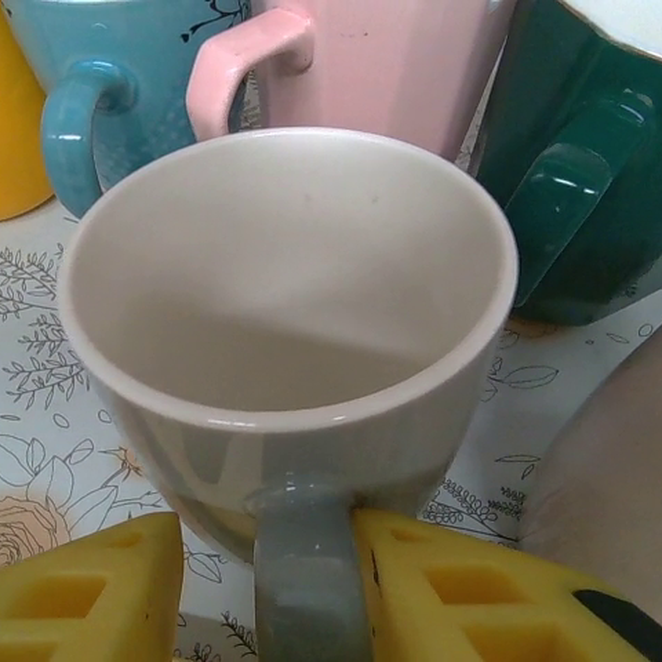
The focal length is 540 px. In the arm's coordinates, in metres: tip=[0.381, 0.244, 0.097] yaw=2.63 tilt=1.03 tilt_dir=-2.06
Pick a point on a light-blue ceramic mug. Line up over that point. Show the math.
Light-blue ceramic mug: at (112, 62)
Spot straight below the gripper: (266, 535)
Gap right in the image ~ -0.043 m
Gap up in the image ~ 0.131 m
Image right, in the arm's axes = (cos(yaw), sin(yaw)) = (cos(2.63), sin(2.63)) = (-0.872, 0.490)
Image up, in the arm's axes = (-sin(yaw), cos(yaw)) = (-0.490, -0.872)
Move = gap right * image right + gap up * image up = -0.043 * (-0.872, 0.490) + 0.131 * (-0.490, -0.872) = (-0.027, -0.135) m
Goal = tip + move = (0.381, 0.244) + (-0.027, -0.135) = (0.354, 0.109) m
Length of the move = sqrt((-0.027)**2 + (-0.135)**2) = 0.138 m
Lined up to begin with (within 0.02 m)? 0.138 >= 0.02, so no
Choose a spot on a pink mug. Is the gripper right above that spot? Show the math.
Pink mug: at (388, 68)
Spot straight below the gripper: (266, 535)
Gap right in the image ~ 0.037 m
Gap up in the image ~ 0.120 m
Image right, in the arm's axes = (cos(yaw), sin(yaw)) = (cos(2.63), sin(2.63)) = (-0.872, 0.490)
Image up, in the arm's axes = (-sin(yaw), cos(yaw)) = (-0.490, -0.872)
Move = gap right * image right + gap up * image up = 0.037 * (-0.872, 0.490) + 0.120 * (-0.490, -0.872) = (-0.091, -0.087) m
Goal = tip + move = (0.381, 0.244) + (-0.091, -0.087) = (0.290, 0.157) m
Length of the move = sqrt((-0.091)**2 + (-0.087)**2) = 0.126 m
Lined up (within 0.02 m)? 0.126 >= 0.02, so no
